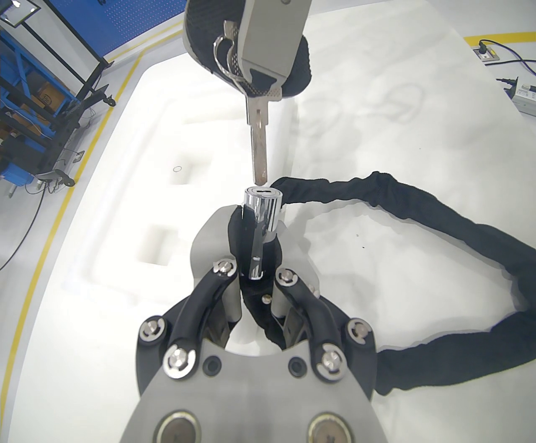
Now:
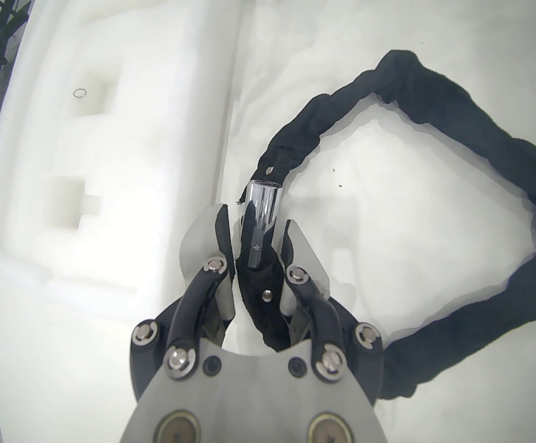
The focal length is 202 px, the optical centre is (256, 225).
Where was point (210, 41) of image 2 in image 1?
[276, 146]
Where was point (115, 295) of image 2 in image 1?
hidden
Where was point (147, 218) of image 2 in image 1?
hidden
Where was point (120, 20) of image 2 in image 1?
[212, 125]
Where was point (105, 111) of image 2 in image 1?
[197, 183]
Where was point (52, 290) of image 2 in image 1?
[131, 312]
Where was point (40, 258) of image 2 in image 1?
[125, 285]
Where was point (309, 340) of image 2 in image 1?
on the gripper
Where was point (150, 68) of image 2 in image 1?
[234, 159]
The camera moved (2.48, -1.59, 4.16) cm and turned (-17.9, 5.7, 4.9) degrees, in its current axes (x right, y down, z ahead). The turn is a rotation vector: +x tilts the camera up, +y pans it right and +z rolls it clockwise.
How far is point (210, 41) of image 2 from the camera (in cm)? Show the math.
Same point in image 1: (276, 146)
Lens distortion: too large to triangulate
Depth by eye ≈ 13.3 cm
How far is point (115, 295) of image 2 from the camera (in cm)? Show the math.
Same point in image 1: hidden, so can't triangulate
Depth by eye ≈ 12.3 cm
